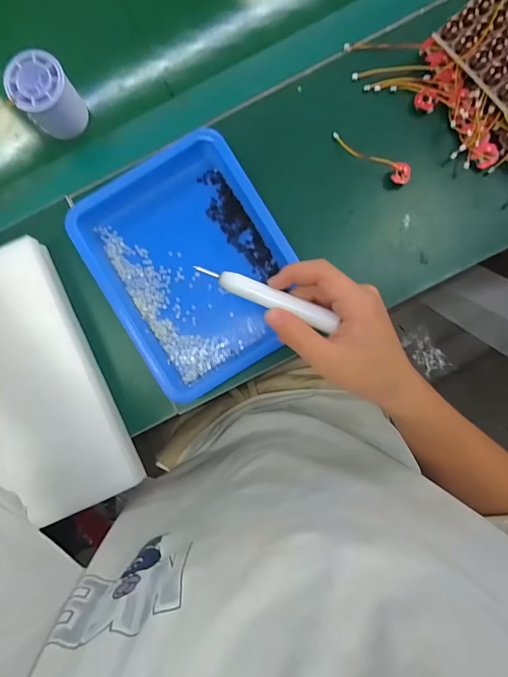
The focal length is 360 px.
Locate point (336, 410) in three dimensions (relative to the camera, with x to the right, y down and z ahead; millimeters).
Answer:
(106, 91, 455)

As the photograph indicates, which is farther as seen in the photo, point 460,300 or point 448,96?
point 460,300

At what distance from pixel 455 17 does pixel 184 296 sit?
35.7cm

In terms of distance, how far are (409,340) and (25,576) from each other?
1091 millimetres

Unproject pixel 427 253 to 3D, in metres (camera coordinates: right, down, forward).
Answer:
(0.174, -0.085, 0.359)

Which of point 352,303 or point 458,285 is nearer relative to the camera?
point 352,303

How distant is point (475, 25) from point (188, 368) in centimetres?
41.3

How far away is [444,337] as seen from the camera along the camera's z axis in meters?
1.066

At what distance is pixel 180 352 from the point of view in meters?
0.359

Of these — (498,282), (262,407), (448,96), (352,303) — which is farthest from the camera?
(498,282)

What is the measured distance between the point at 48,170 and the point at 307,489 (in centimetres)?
41.3

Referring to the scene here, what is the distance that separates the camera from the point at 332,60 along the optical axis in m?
0.365

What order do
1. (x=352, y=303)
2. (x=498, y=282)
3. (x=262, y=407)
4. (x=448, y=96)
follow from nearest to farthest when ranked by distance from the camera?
(x=352, y=303) → (x=448, y=96) → (x=262, y=407) → (x=498, y=282)

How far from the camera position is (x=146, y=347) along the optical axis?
34.1 cm

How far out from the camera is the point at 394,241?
365 mm

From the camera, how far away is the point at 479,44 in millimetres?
321

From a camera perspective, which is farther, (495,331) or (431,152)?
(495,331)

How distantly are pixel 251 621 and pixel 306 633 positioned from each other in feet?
0.091

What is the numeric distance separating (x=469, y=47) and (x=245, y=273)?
0.284m

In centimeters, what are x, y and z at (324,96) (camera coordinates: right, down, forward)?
(7.1, -24.2, 35.9)

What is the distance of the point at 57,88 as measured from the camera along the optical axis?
33.1 centimetres

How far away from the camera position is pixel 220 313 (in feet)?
1.183

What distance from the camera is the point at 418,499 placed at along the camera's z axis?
10.10 inches
